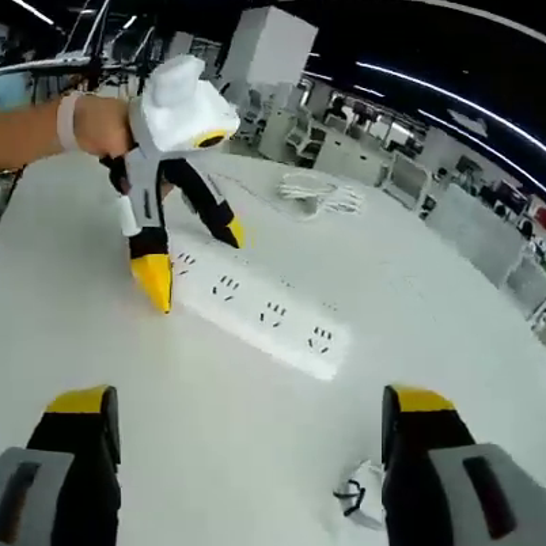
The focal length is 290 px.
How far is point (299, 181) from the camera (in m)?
0.558
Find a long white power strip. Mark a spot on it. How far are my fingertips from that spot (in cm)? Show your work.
Where the fingertips would meet: at (274, 385), depth ≈ 12.8 cm
Long white power strip: at (222, 289), depth ≈ 24.3 cm
Forward = object depth - fingertip depth = 24.3 - 12.8 = 11.5 cm
Right of the fingertips ≈ -3.5 cm
Down from the fingertips ≈ -3.7 cm
Straight-line distance = √(forward² + right² + down²) = √(11.5² + (-3.5)² + (-3.7)²) = 12.6 cm
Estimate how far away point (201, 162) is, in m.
0.279
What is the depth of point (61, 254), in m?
0.241
